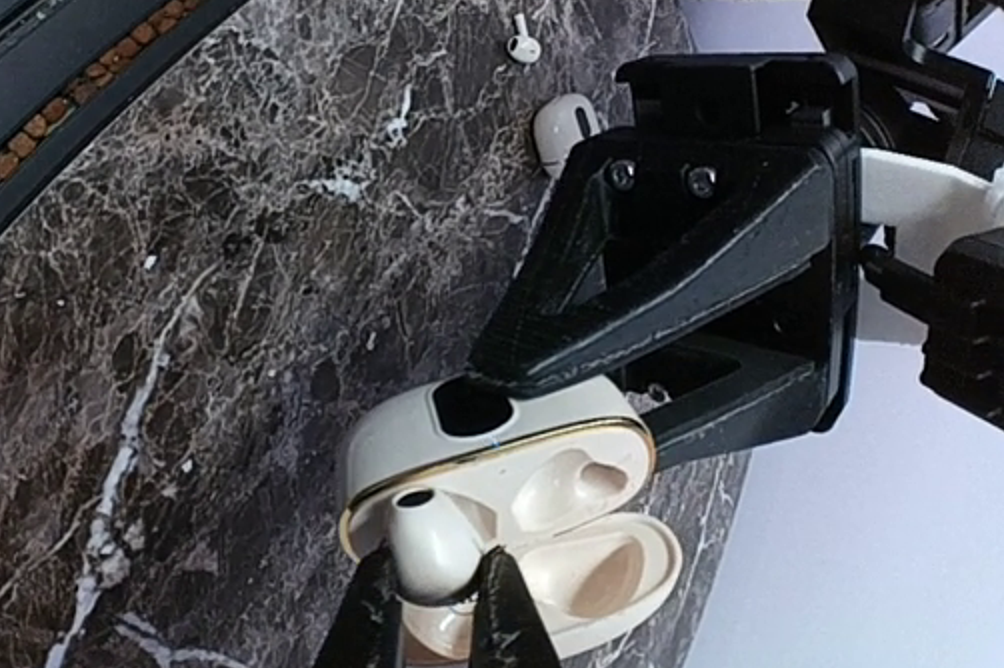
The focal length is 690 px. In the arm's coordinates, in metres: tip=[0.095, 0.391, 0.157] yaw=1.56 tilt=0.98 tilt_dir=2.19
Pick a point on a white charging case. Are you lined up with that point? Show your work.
White charging case: at (543, 483)
Going straight down, the gripper lands at: (361, 557)
Gap right in the image ≈ 0.019 m
Gap up in the image ≈ 0.013 m
Image right, in the arm's axes = (cos(yaw), sin(yaw)) = (cos(1.56), sin(1.56)) = (0.011, 1.000)
Image up, in the arm's axes = (-sin(yaw), cos(yaw)) = (-1.000, 0.011)
Move = gap right × image right + gap up × image up = 0.019 × (0.011, 1.000) + 0.013 × (-1.000, 0.011) = (-0.013, 0.019) m
Target = tip + move = (0.095, 0.391) + (-0.013, 0.019) = (0.082, 0.410) m
Length of the move = √((-0.013)² + 0.019²) = 0.023 m
Lined up (within 0.02 m)? 0.023 ≥ 0.02, so no
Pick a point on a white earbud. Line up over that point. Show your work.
White earbud: at (437, 545)
Going straight down, the gripper lands at: (361, 557)
Gap right in the image ≈ -0.004 m
Gap up in the image ≈ 0.009 m
Image right, in the arm's axes = (cos(yaw), sin(yaw)) = (cos(1.56), sin(1.56)) = (0.011, 1.000)
Image up, in the arm's axes = (-sin(yaw), cos(yaw)) = (-1.000, 0.011)
Move = gap right × image right + gap up × image up = -0.004 × (0.011, 1.000) + 0.009 × (-1.000, 0.011) = (-0.009, -0.004) m
Target = tip + move = (0.095, 0.391) + (-0.009, -0.004) = (0.086, 0.387) m
Length of the move = √((-0.009)² + (-0.004)²) = 0.010 m
Lined up already (within 0.02 m)? 0.010 < 0.02, so yes
